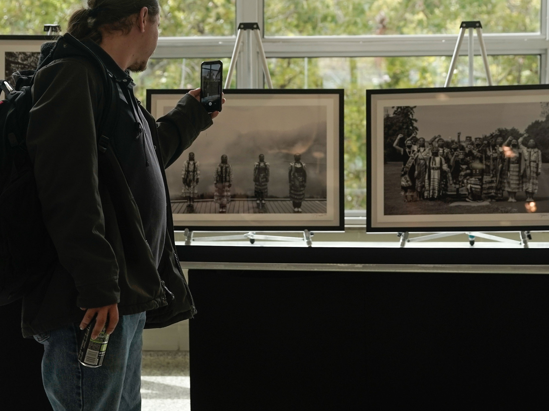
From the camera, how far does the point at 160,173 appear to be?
7.00 feet

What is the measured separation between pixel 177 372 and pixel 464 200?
223 cm

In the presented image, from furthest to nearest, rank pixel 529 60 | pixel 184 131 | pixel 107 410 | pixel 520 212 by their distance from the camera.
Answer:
1. pixel 529 60
2. pixel 520 212
3. pixel 184 131
4. pixel 107 410

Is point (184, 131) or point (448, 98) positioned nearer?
point (184, 131)

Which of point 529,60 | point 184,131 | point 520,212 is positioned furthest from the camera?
point 529,60

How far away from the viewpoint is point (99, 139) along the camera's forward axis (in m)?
1.96

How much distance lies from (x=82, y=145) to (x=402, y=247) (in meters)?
1.34

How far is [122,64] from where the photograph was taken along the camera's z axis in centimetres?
210

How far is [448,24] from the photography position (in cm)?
525

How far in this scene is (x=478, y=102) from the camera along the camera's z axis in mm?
3193

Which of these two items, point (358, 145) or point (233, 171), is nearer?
point (233, 171)

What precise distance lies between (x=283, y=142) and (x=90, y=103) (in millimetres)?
1516

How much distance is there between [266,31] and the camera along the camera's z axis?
5338 millimetres

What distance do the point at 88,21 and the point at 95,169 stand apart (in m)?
0.36

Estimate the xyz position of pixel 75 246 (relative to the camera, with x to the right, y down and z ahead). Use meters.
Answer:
(-0.37, 0.08, 1.85)

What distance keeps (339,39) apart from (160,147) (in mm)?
3125

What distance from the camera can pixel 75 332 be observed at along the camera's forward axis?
6.40 ft

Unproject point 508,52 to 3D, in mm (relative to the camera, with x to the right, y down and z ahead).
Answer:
(1262, -825, 5212)

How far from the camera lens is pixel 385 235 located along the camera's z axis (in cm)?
529

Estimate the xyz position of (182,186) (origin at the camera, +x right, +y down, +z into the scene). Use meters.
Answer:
(-0.32, -0.06, 3.38)

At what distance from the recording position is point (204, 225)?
334cm

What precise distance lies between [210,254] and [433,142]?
84 centimetres
